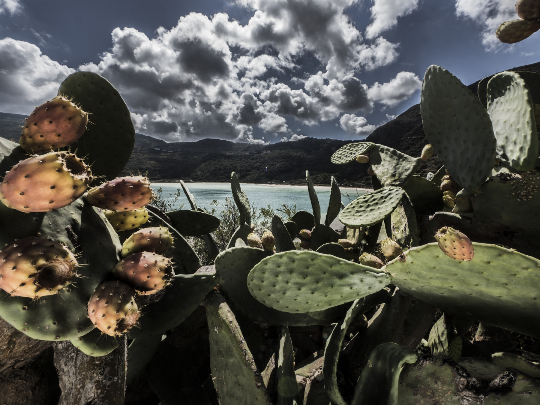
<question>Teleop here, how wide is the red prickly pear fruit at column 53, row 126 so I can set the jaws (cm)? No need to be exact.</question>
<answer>5 centimetres</answer>
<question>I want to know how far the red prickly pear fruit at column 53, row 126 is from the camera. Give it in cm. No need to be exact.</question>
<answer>31 centimetres</answer>
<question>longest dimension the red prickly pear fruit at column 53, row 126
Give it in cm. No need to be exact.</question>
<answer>8 centimetres</answer>
